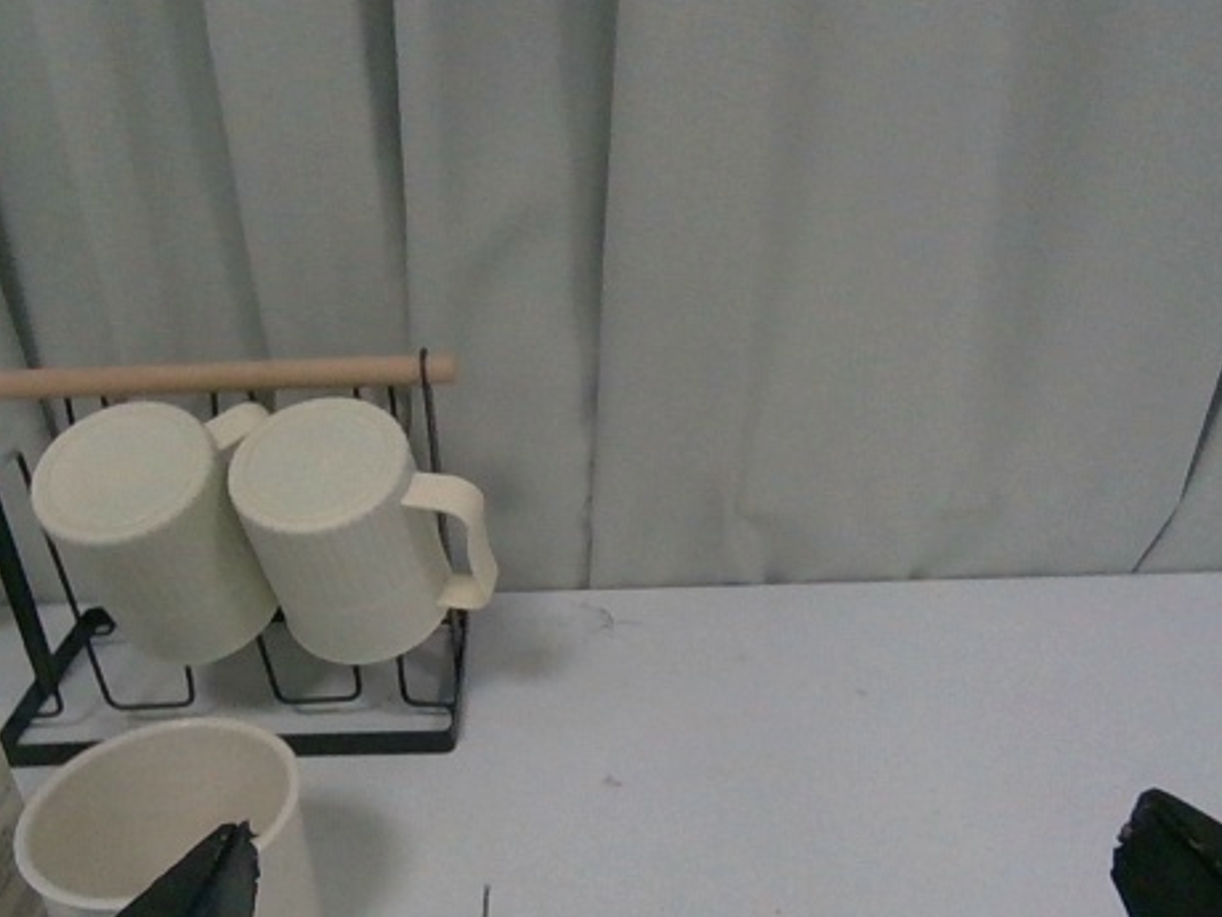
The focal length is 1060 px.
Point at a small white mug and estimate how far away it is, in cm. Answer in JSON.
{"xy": [128, 487], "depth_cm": 42.6}
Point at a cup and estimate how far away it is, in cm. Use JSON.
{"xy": [336, 506], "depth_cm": 41.9}
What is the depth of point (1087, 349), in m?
0.547
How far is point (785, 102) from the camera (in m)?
0.468
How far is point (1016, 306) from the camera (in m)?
0.533
